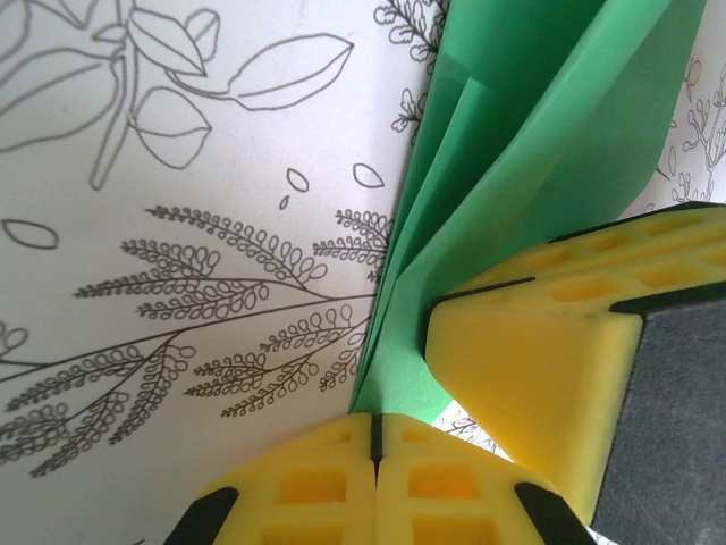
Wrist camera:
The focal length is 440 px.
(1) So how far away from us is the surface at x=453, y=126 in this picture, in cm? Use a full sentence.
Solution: Relative to the camera, the surface at x=453, y=126 sits at a depth of 8.2 centimetres.
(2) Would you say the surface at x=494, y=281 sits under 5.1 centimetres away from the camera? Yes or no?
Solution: no
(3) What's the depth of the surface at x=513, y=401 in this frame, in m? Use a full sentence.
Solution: The camera sees the surface at x=513, y=401 at a depth of 0.074 metres.
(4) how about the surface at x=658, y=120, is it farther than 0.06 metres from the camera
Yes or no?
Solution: yes
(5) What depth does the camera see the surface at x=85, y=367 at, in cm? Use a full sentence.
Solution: From the viewpoint of this photo, the surface at x=85, y=367 is 5.9 centimetres away.
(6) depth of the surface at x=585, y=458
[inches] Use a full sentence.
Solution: The range from the camera to the surface at x=585, y=458 is 2.6 inches.
